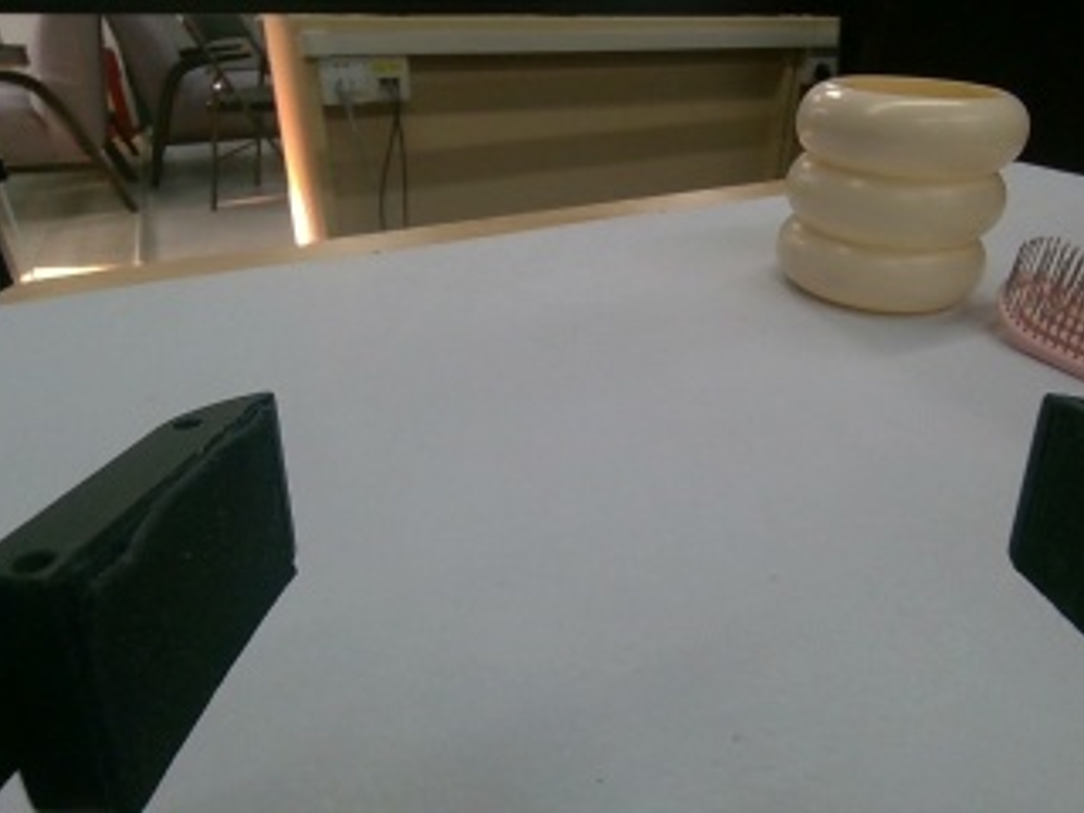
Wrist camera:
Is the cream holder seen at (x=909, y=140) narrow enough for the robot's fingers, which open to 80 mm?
no
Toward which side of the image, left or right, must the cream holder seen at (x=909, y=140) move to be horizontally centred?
left
